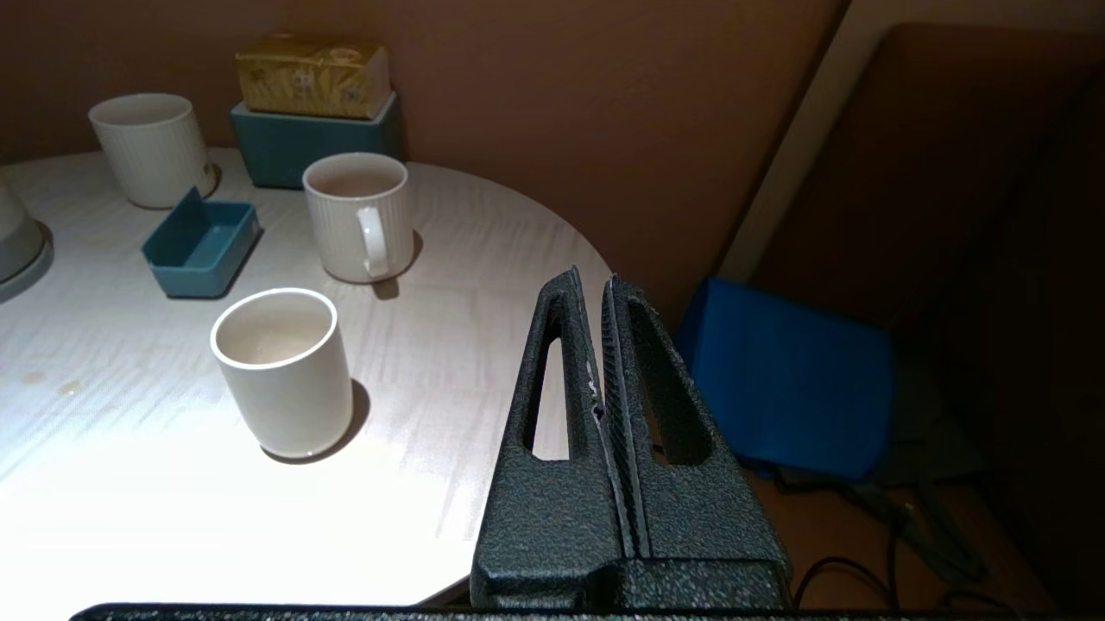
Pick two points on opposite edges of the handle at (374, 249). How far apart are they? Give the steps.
Actual size ≈ 6.2 cm
Opposite edges: (368, 206), (378, 275)
Size in the image = sqrt((378 - 368)^2 + (275 - 206)^2) = 70 px
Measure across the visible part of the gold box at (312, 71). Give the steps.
Actual size ≈ 8.6 cm
Opposite edges: (309, 114), (316, 38)
Size in the image = sqrt((316 - 309)^2 + (114 - 38)^2) = 76 px
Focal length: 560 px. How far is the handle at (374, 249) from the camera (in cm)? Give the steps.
Depth = focal length * actual size / size in the image = 560 * 6.2 / 70 = 49.6 cm
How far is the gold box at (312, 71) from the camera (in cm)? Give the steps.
Depth = focal length * actual size / size in the image = 560 * 8.6 / 76 = 63.4 cm
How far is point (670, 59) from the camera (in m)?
0.686
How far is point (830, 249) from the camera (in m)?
0.804
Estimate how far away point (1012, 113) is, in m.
0.647
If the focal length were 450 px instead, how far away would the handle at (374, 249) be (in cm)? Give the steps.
Depth = focal length * actual size / size in the image = 450 * 6.2 / 70 = 39.9 cm
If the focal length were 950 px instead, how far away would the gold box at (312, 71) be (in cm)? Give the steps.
Depth = focal length * actual size / size in the image = 950 * 8.6 / 76 = 107.5 cm
